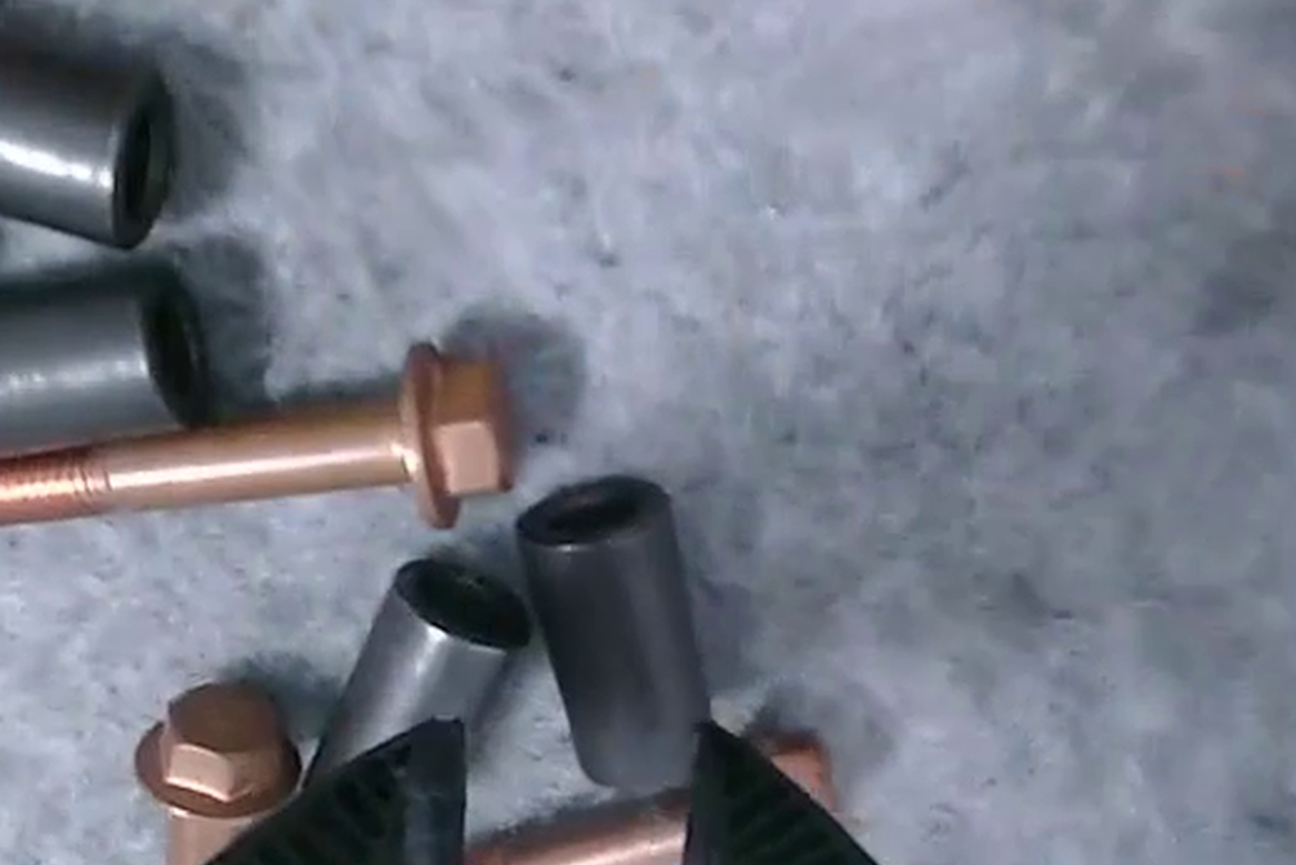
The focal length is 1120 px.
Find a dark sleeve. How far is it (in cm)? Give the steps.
Pixel: (616, 631)
Opposite edges: (585, 482), (650, 792)
Span in pixels = √((650 - 585)² + (792 - 482)²) = 317 px
Actual span ≈ 4.0 cm
Distance = focal length · actual span / span in pixels = 1120 · 4.0 / 317 = 14.1 cm
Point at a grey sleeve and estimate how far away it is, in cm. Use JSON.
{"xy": [414, 671], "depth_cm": 13.5}
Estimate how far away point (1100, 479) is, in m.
0.140
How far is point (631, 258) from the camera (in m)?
0.130
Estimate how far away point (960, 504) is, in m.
0.142
